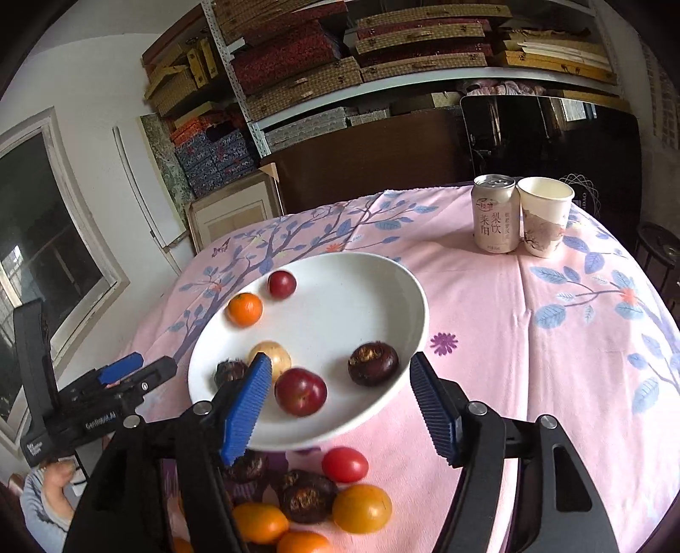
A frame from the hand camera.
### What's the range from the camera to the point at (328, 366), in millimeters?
239 mm

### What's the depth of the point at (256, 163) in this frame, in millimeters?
1219 mm

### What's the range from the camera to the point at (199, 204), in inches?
50.0 in

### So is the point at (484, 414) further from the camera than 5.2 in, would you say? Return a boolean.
false

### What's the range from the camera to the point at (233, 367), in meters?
0.229 m

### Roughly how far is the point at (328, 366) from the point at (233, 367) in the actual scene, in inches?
3.6 in

